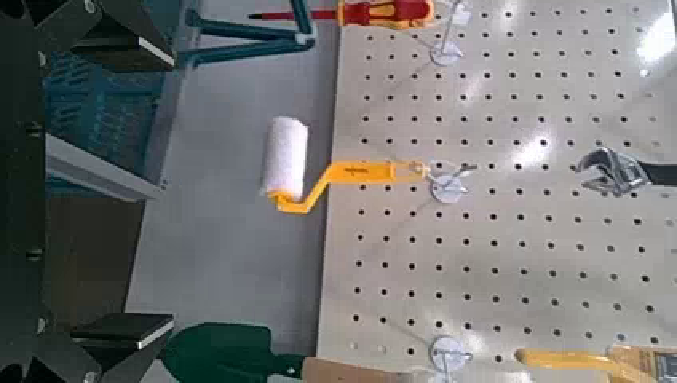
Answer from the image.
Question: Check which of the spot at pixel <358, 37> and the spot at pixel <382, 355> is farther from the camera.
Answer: It would be the spot at pixel <358, 37>.

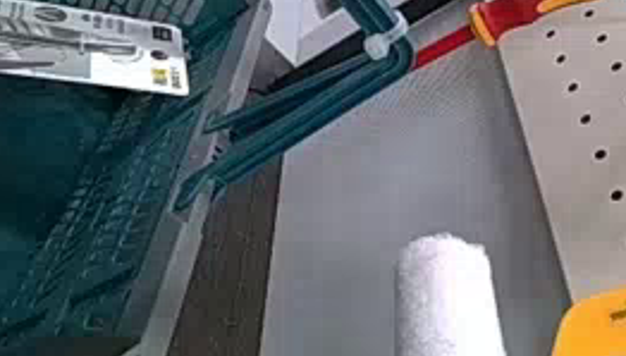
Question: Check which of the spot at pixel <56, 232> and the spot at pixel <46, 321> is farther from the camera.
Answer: It would be the spot at pixel <56, 232>.

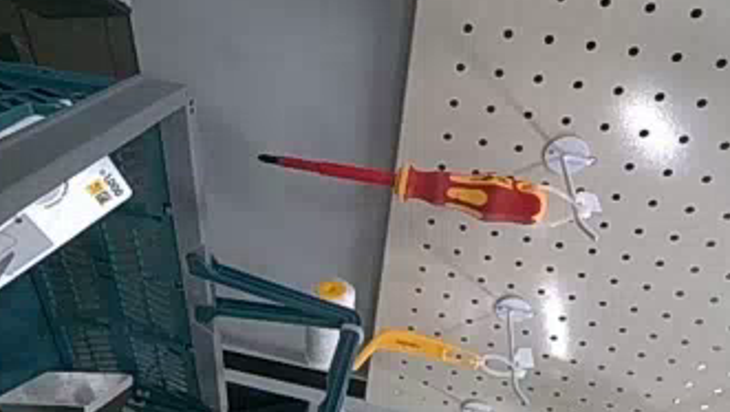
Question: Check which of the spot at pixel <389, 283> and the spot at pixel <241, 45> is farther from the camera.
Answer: It would be the spot at pixel <389, 283>.

